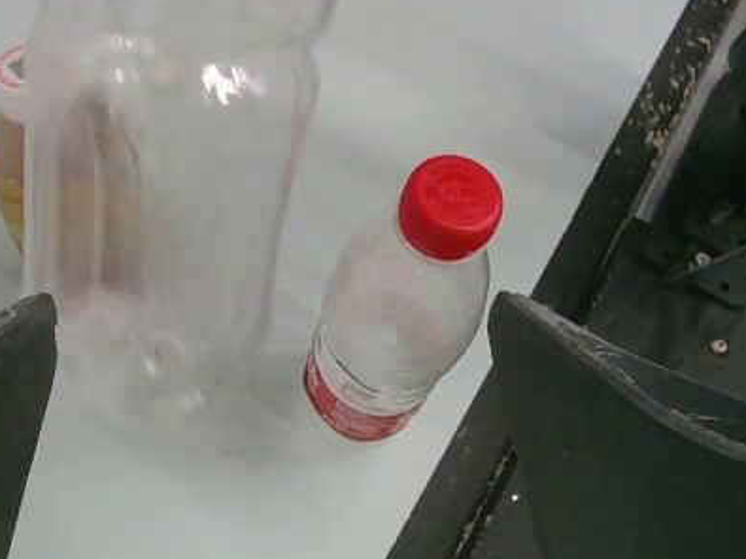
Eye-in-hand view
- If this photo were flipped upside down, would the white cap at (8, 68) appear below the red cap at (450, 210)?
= yes
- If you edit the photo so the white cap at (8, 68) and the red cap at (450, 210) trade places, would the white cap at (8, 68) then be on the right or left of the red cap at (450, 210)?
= right
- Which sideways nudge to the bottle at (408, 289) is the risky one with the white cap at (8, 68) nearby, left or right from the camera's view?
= left
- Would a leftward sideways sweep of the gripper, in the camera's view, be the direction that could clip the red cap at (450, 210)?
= no
